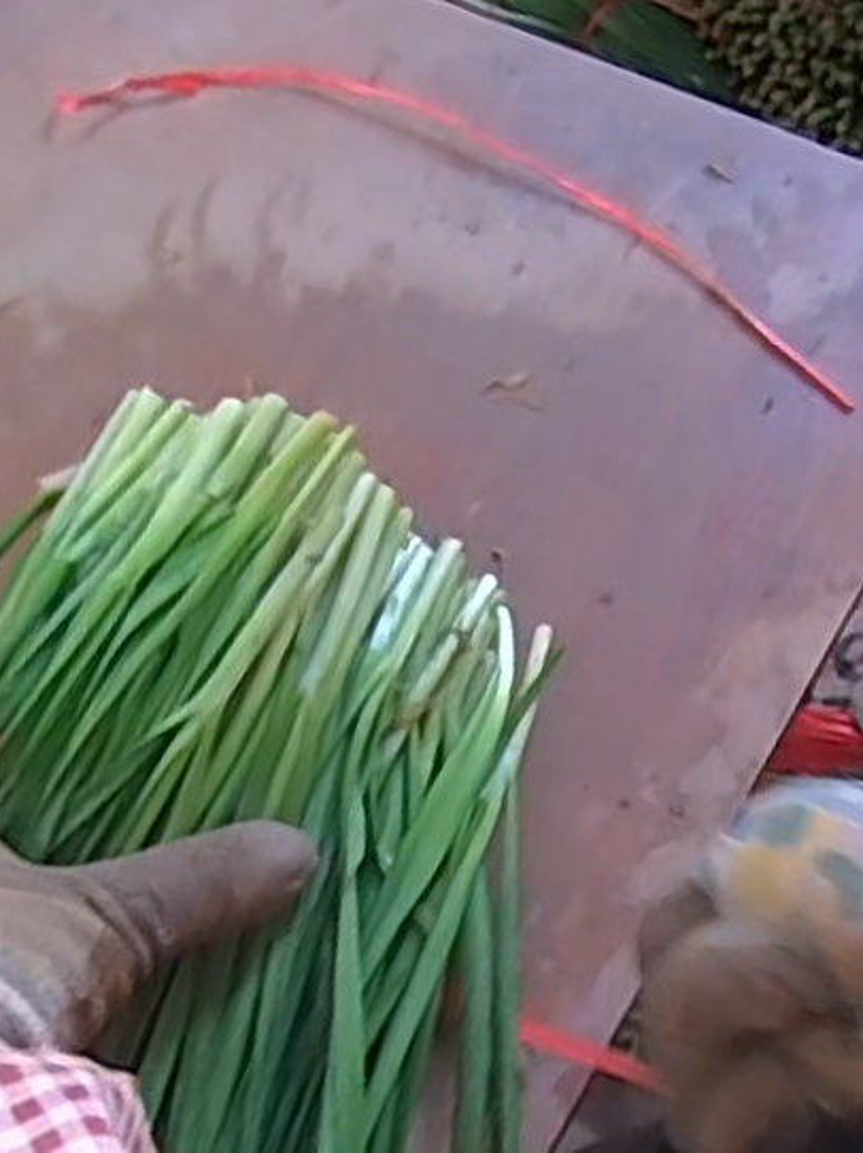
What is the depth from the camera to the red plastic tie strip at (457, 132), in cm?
53.6
